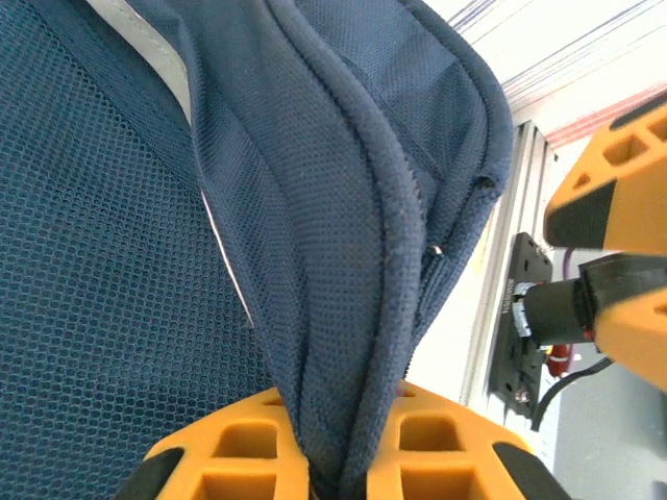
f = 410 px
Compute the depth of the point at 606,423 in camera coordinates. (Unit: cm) 48.9 cm
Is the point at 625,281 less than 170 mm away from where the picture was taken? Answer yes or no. No
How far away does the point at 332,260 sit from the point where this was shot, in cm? 6.4 cm
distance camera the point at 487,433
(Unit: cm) 6.4 cm
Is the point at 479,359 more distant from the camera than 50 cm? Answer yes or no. No
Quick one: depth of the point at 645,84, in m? 0.507 m
